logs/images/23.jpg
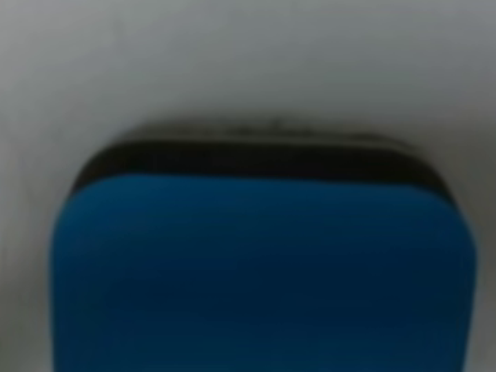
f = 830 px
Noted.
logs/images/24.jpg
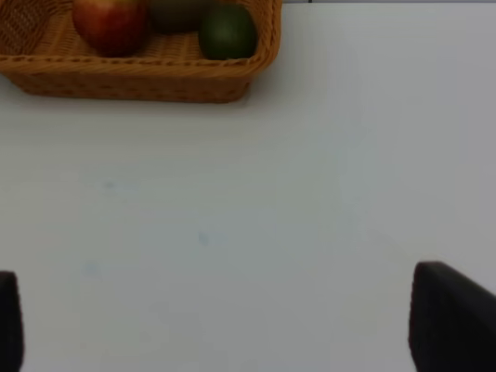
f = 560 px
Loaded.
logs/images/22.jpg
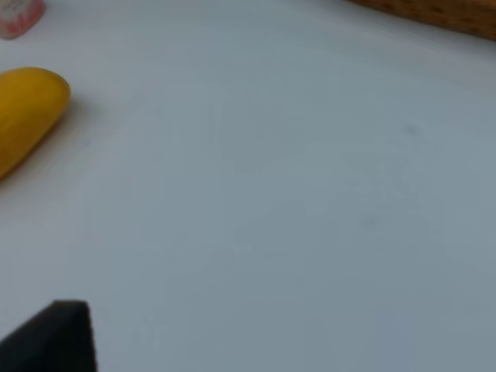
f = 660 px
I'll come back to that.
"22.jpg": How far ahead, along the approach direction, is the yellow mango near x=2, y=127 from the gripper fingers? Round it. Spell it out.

thirty-three centimetres

